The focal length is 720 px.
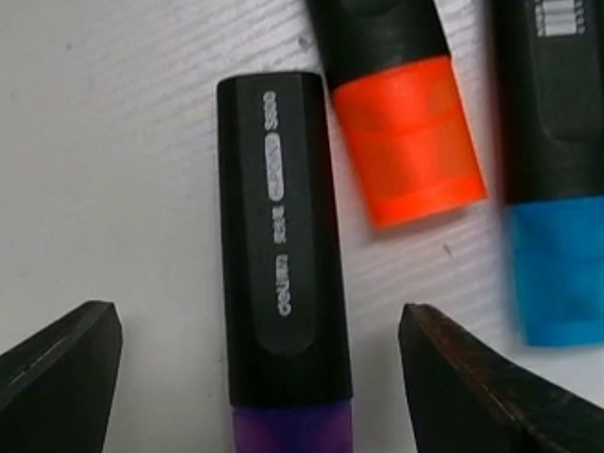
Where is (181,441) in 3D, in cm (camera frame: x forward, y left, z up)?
(17.0, 2.9, -5.1)

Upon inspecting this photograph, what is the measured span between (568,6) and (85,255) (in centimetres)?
12.1

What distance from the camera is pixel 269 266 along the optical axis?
15.5 centimetres

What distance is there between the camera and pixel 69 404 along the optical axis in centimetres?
11.8

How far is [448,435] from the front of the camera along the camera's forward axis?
0.110m

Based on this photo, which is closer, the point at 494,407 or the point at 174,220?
the point at 494,407

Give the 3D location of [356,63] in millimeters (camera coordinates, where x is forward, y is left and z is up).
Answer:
(155, -12, 35)

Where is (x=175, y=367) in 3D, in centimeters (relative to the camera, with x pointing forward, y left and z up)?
(17.0, 3.0, -3.3)

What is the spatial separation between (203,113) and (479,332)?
0.083 metres

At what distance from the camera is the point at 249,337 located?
0.156 meters

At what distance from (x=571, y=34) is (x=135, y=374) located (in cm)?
12.4

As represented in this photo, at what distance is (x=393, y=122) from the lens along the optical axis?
154 millimetres

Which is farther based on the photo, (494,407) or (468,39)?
(468,39)

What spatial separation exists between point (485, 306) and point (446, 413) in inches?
2.47

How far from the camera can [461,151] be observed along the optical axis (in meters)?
0.155

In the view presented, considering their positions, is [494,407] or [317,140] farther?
[317,140]

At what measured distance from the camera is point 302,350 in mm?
154

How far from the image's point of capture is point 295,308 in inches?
6.09

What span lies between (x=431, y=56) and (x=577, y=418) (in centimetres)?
9.1

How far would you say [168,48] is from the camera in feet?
0.553

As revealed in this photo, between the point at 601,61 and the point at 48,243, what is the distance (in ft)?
0.428
